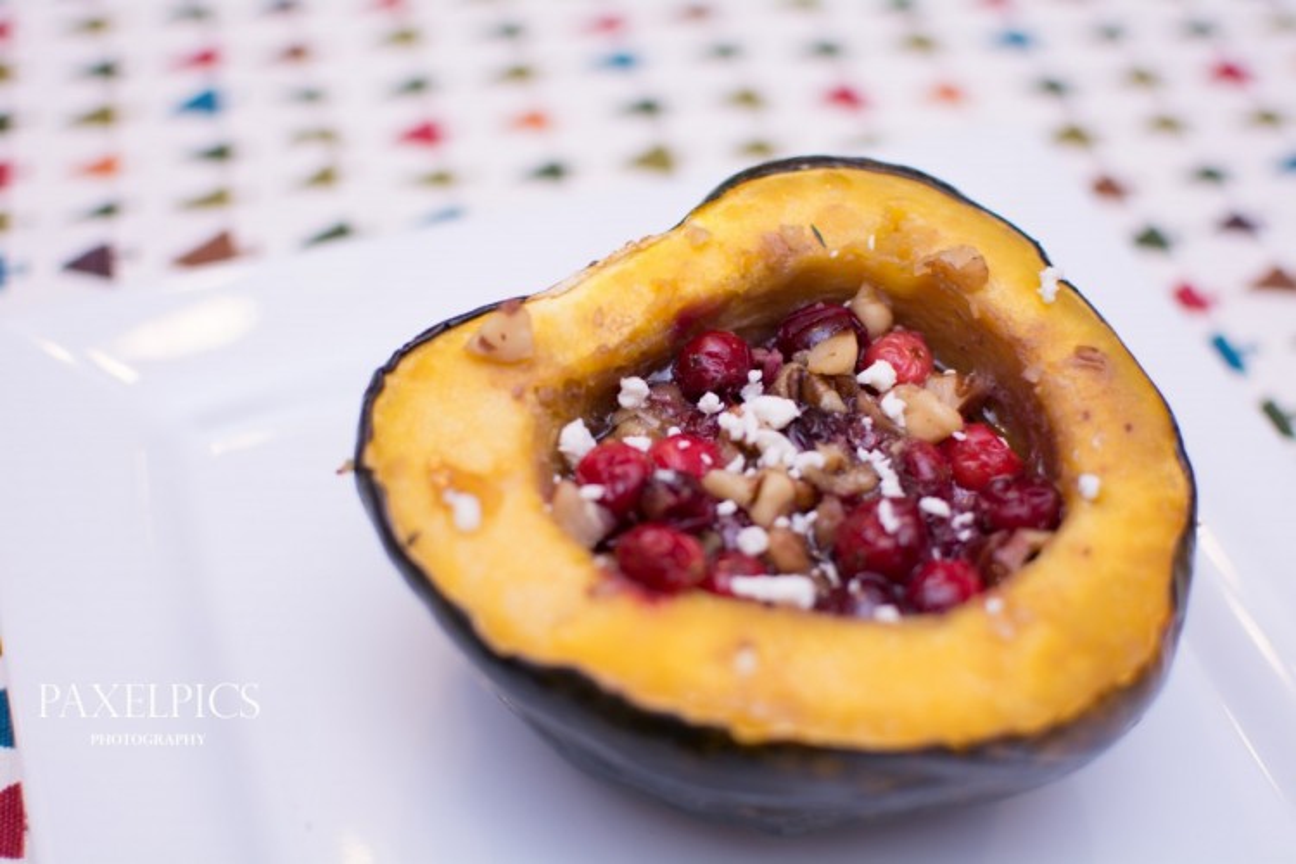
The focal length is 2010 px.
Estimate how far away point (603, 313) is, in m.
0.35
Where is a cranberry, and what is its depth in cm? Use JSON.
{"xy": [660, 557], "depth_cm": 30.6}
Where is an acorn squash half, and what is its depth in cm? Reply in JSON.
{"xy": [797, 662], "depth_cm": 29.9}
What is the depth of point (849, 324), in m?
0.35
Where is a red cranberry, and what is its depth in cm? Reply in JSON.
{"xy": [880, 541], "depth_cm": 31.4}
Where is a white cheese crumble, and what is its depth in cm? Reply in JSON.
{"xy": [776, 588], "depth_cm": 30.8}
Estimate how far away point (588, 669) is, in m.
0.30
